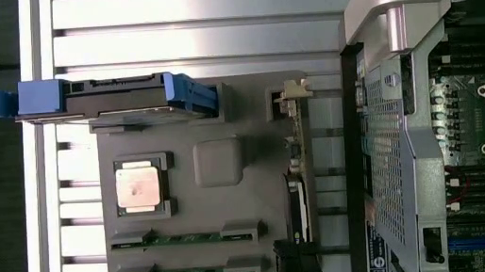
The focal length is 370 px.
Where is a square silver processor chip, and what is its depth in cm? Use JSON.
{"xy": [138, 183], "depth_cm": 36.2}
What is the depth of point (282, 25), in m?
0.382
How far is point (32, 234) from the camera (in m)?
0.386
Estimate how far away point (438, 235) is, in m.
0.207
